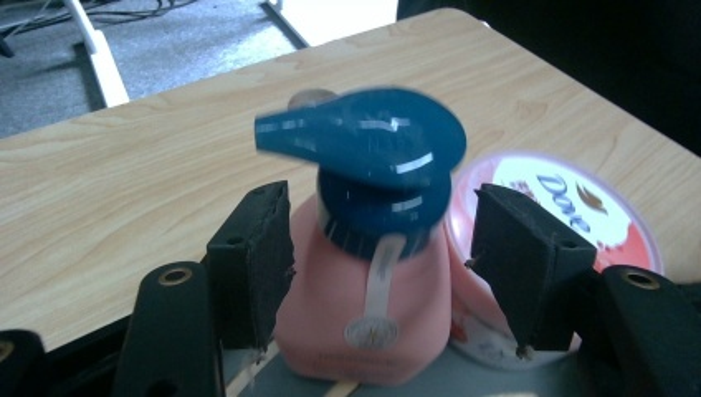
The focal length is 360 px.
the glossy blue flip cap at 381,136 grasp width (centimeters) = 2.2
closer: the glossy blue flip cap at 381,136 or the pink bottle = glossy blue flip cap
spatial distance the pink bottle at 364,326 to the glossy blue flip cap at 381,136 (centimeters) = 6.4
